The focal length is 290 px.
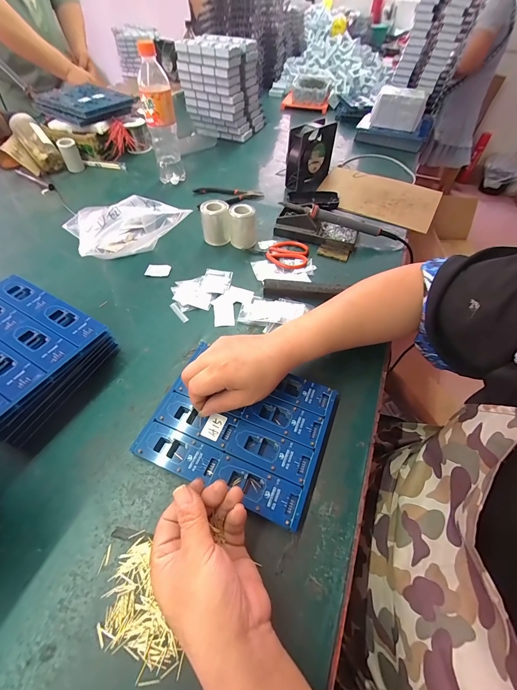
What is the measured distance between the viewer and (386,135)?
83.3cm

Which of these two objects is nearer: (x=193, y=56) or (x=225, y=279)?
(x=225, y=279)

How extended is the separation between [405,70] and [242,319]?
1203 millimetres

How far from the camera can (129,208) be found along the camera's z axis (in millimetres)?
416

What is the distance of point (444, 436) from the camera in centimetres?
29.7

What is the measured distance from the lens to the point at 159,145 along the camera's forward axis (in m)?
0.653

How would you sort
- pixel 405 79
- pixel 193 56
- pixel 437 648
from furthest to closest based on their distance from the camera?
pixel 405 79 → pixel 193 56 → pixel 437 648

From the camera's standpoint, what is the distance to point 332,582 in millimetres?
269

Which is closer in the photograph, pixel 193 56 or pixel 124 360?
pixel 124 360

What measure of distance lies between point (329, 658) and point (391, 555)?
105 millimetres

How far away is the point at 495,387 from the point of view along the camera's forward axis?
0.254 m

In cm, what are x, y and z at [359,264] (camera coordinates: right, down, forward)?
(18.4, -14.7, 53.7)

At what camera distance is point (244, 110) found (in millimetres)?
846

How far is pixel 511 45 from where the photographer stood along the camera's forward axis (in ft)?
4.474

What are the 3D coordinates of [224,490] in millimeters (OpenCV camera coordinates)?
(-30, 127, 258)

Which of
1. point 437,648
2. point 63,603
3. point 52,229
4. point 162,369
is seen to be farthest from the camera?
point 52,229

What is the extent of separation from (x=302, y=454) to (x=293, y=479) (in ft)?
0.094

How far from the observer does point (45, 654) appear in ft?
0.778

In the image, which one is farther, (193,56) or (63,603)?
(193,56)

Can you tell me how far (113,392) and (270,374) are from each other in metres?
0.210

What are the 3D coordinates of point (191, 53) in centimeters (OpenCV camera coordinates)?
(-17.2, -74.1, 74.9)

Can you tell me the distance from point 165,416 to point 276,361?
0.147 metres

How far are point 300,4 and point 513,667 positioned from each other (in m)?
2.518
